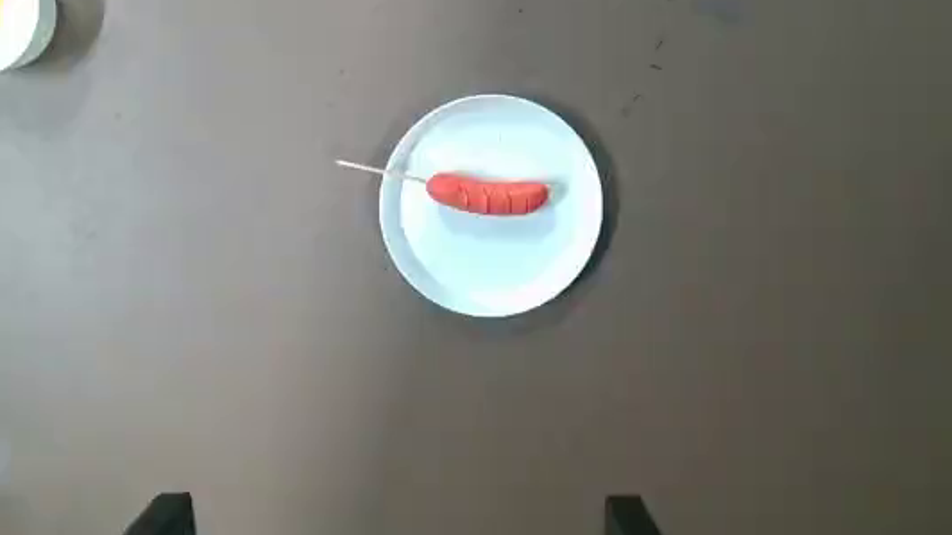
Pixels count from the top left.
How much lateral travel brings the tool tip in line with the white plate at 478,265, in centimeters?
Right: 3.8 centimeters.
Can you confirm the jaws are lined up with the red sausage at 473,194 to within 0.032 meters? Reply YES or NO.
NO.
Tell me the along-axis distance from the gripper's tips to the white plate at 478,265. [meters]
0.443 meters.
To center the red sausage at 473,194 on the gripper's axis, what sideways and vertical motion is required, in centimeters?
Right: 3.2 centimeters, up: 5.9 centimeters.
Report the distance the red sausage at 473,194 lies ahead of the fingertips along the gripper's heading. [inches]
16.3 inches.
